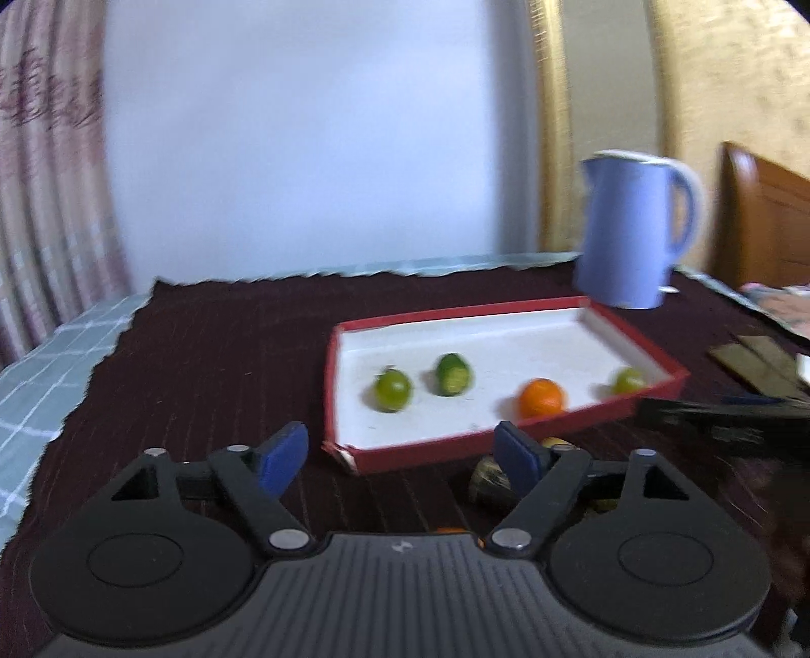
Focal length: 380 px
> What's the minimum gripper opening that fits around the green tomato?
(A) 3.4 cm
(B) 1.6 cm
(A) 3.4 cm
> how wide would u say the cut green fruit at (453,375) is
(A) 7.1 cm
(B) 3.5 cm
(B) 3.5 cm
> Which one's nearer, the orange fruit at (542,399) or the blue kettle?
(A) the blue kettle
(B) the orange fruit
(B) the orange fruit
